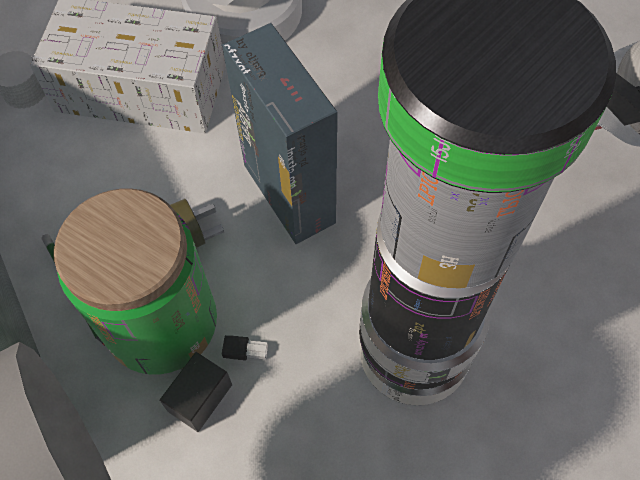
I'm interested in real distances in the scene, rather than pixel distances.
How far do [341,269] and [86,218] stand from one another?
0.220m

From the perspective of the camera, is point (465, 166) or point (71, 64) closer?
point (465, 166)

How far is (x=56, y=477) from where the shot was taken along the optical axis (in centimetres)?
27.7

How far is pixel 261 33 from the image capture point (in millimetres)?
546

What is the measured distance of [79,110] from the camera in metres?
0.703

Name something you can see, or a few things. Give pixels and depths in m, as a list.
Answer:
- jar (136, 279): 0.481 m
- can (494, 88): 0.273 m

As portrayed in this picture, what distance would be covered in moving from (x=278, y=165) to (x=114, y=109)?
207 millimetres

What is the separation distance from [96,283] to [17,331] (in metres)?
0.127

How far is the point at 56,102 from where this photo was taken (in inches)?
27.46

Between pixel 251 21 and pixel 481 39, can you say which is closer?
pixel 481 39

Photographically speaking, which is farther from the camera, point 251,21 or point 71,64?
point 251,21

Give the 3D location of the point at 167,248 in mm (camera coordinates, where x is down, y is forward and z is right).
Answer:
(5, 491, -96)

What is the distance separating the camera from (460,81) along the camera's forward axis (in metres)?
0.274

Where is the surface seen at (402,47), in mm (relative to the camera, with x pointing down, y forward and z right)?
(-70, 281, 30)

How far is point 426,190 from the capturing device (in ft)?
1.054

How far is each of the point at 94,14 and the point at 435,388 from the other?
16.91 inches

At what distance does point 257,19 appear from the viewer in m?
0.715

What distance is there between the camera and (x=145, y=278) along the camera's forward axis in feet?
1.580
